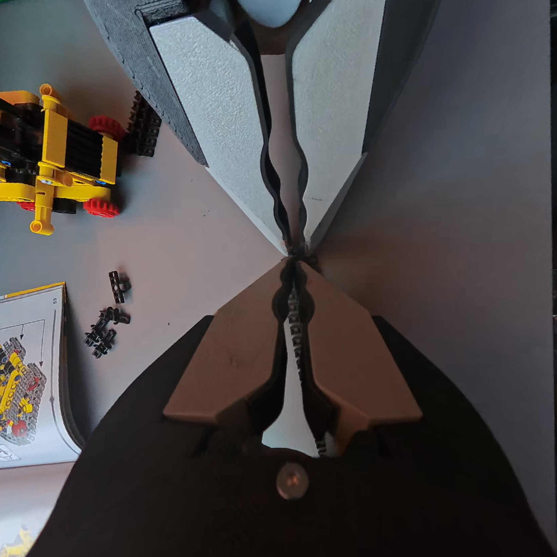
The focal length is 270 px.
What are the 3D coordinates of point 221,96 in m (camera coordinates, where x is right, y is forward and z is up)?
(-0.017, 0.090, 0.057)

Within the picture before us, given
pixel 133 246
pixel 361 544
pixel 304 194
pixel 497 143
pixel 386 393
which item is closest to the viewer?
pixel 361 544

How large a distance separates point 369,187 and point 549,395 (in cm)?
14.1

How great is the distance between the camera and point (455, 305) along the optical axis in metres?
0.138

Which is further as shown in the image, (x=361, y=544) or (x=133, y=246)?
(x=133, y=246)

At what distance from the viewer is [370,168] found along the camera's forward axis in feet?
0.493

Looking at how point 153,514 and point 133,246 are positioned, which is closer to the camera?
point 153,514

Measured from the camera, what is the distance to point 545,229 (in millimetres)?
129

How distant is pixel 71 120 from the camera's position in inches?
5.82

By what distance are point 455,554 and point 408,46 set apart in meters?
0.114

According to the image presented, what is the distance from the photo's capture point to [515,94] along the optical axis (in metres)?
0.135

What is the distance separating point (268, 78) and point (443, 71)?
0.314 feet

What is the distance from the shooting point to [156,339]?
17.7 cm

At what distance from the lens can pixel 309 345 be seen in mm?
85

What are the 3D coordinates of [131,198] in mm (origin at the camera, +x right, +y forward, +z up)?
(-93, 184, 51)

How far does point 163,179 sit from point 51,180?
0.179ft

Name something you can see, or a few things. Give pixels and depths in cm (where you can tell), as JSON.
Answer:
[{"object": "open instruction booklet", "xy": [13, 370], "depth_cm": 18.4}, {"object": "black track chain", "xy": [296, 321]}]

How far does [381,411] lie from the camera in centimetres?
6.3
